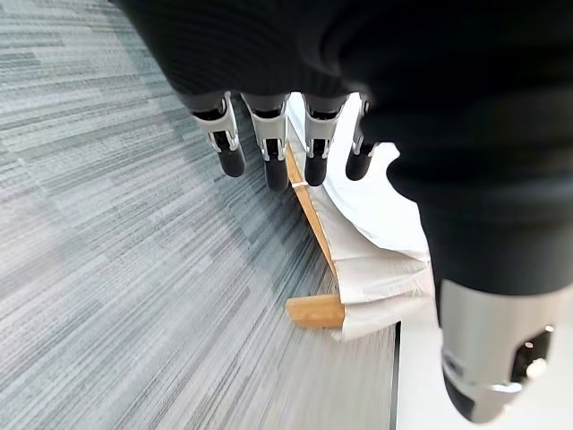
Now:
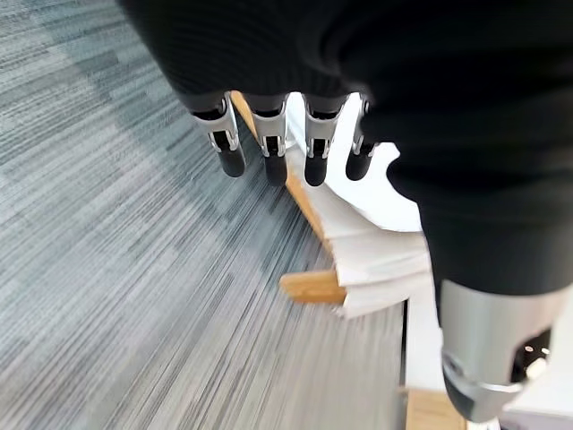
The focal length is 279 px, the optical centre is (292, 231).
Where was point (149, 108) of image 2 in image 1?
[206, 151]
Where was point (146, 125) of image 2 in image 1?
[203, 162]
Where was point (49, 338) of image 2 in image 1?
[116, 306]
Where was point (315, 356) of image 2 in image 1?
[311, 383]
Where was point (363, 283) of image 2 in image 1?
[361, 302]
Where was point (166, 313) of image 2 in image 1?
[198, 307]
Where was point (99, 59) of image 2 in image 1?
[180, 114]
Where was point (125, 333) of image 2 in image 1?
[167, 317]
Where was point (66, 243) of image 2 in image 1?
[140, 235]
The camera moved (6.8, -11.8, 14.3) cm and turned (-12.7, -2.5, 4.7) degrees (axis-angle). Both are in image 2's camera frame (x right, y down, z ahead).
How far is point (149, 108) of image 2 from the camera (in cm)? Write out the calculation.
Match in image 1: (206, 151)
Lens distortion: small
Without the rotation = (206, 151) rotated by (12.7, 2.5, -4.7) degrees = (203, 88)
Shift in x = 203 - 149 = 54 px
Pixels from centre = 203 - 292 = -89 px
Depth = (focal length * move right - pixels from centre * move ahead) / shift = (279 * 6.8 - (-89) * 14.3) / 54 = (1897.2 - (-1272.7)) / 54 = 3169.9 / 54 = 58.7 cm
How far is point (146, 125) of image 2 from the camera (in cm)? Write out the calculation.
Match in image 1: (203, 162)
Lens distortion: small
Without the rotation = (203, 162) rotated by (12.7, 2.5, -4.7) degrees = (201, 101)
Shift in x = 201 - 146 = 55 px
Pixels from centre = 201 - 292 = -91 px
Depth = (focal length * move right - pixels from centre * move ahead) / shift = (279 * 6.8 - (-91) * 14.3) / 55 = (1897.2 - (-1301.3)) / 55 = 3198.5 / 55 = 58.2 cm
